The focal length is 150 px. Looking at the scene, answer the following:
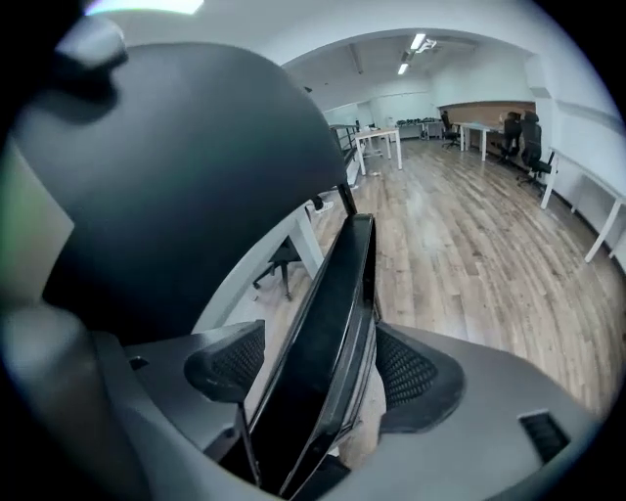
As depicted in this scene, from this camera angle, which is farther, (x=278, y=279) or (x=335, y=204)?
(x=335, y=204)

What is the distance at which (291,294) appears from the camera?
1.094 metres

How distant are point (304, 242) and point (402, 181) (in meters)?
2.314

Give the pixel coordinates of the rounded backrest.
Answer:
[187, 167]

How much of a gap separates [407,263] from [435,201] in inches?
41.81

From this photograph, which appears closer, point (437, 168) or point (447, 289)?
point (447, 289)

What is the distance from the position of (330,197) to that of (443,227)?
1602mm

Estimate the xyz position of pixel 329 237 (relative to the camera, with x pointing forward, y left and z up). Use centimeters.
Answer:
(146.1, -12.6, 12.1)

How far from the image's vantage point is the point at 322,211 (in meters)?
1.923

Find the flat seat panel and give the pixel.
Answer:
(333, 314)

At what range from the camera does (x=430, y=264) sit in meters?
0.892

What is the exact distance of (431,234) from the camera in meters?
1.077

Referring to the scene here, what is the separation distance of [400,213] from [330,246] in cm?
83.0

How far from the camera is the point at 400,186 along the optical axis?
1863mm

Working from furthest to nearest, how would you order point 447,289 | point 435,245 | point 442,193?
point 442,193, point 435,245, point 447,289

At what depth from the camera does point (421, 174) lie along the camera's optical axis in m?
2.003

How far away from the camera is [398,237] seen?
1.174 metres

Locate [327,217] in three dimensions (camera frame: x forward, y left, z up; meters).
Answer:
(1.767, -0.130, 0.387)

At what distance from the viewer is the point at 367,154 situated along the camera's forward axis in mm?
3964
